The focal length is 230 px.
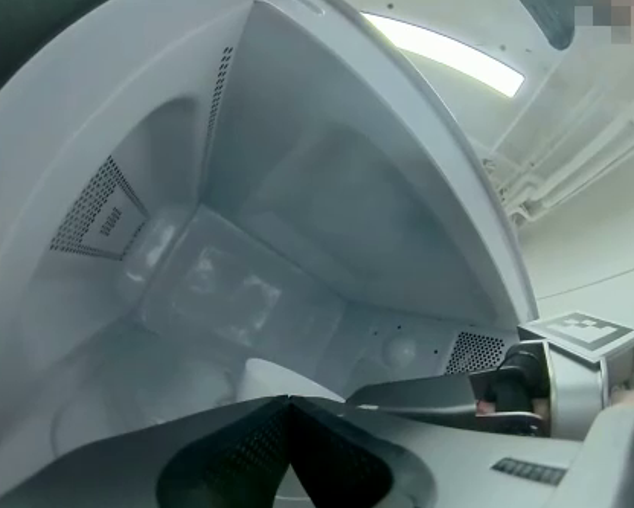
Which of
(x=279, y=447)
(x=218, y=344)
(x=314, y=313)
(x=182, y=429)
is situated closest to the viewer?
(x=182, y=429)

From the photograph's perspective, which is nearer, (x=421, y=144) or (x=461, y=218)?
(x=421, y=144)

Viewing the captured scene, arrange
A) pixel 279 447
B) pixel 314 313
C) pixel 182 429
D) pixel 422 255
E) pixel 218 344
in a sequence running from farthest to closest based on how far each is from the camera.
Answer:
pixel 314 313, pixel 218 344, pixel 422 255, pixel 279 447, pixel 182 429

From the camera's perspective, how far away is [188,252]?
26.9 centimetres

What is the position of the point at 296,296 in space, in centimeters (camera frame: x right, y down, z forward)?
(-3.1, 6.5, 34.5)

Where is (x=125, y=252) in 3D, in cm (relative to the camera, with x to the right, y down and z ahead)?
(-18.3, -0.6, 18.0)

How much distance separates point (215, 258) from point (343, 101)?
0.854ft

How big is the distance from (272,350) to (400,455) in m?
0.303

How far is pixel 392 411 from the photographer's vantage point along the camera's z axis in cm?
10.6

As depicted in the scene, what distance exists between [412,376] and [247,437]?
0.216 m

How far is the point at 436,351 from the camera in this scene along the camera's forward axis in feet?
0.714

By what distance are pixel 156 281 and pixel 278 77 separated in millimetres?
263

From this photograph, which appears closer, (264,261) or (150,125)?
(150,125)

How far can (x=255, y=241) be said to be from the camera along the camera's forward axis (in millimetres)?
312

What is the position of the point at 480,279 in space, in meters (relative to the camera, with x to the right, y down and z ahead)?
(0.109, 0.015, 0.137)

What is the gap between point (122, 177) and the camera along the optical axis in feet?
0.346

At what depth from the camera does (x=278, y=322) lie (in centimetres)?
33.1

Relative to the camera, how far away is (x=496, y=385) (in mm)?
94

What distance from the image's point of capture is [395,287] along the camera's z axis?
0.740ft

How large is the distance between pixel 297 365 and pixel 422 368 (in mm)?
198

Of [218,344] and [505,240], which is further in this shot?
[218,344]

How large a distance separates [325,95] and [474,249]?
108 mm

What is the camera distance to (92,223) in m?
0.100
